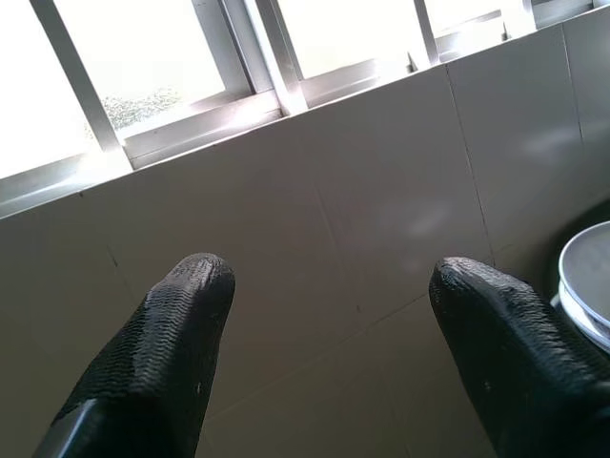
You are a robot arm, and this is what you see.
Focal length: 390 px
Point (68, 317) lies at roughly 31 cm from the camera.
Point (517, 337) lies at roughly 7 cm from the camera.
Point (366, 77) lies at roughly 48 cm from the camera.
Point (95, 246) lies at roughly 31 cm from the camera.
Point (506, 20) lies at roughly 56 cm from the camera.
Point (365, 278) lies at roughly 42 cm from the camera.
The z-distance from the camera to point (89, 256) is 31 cm.
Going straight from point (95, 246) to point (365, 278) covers 26 cm.
